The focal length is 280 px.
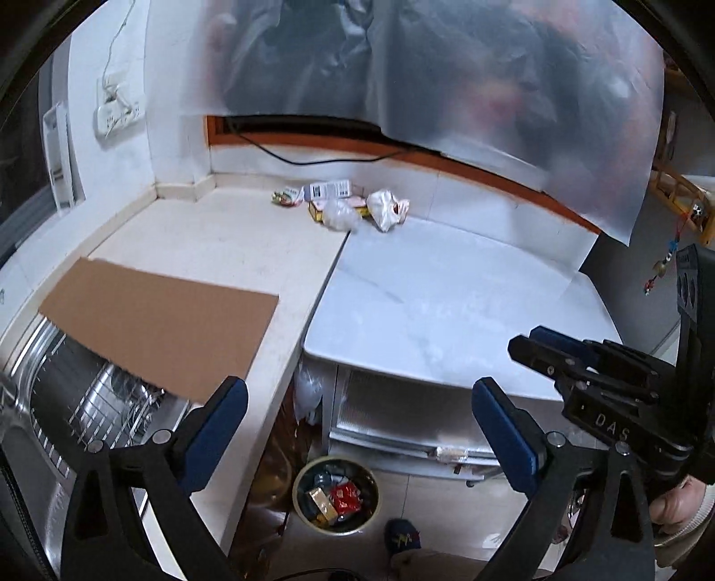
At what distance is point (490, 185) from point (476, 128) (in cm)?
14.8

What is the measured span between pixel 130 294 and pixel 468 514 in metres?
1.178

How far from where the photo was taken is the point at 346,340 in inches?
12.96

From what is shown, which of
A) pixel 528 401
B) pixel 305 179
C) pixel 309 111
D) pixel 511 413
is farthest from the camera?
pixel 305 179

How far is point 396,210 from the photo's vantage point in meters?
0.518

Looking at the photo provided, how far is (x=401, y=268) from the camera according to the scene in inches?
17.36

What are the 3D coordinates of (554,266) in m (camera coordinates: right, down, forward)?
(0.480, -0.088, 0.537)

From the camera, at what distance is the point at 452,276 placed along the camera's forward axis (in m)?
0.445

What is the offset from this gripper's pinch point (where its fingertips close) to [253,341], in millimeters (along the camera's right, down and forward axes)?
(-116, 9, 166)

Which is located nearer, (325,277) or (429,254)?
(325,277)

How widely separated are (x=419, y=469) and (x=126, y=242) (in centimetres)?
102.9

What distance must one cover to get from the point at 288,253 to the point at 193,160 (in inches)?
15.25

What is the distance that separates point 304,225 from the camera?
0.499 meters

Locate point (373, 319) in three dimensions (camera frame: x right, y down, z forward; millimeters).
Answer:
(23, 22, 357)

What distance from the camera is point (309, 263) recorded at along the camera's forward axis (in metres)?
0.421

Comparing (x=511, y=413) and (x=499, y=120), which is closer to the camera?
(x=511, y=413)

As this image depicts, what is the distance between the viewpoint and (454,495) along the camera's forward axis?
0.786 m

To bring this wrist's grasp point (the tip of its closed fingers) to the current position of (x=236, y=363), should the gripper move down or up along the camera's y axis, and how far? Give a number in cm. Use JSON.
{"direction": "down", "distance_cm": 3.1}

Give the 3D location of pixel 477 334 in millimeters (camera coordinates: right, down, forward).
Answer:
(170, 45, 359)

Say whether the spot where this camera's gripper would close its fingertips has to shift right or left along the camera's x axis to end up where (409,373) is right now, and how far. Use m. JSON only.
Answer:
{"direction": "right", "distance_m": 0.061}

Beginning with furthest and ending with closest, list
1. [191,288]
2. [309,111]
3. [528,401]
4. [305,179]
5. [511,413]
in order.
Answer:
[305,179] → [309,111] → [191,288] → [528,401] → [511,413]

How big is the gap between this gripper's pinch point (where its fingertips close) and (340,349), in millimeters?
190

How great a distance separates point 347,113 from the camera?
41.4 centimetres

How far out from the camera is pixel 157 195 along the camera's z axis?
559 millimetres

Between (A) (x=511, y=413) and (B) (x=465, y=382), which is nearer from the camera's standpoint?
(A) (x=511, y=413)

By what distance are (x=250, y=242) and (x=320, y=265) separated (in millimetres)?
138

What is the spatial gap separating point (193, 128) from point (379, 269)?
1.782ft
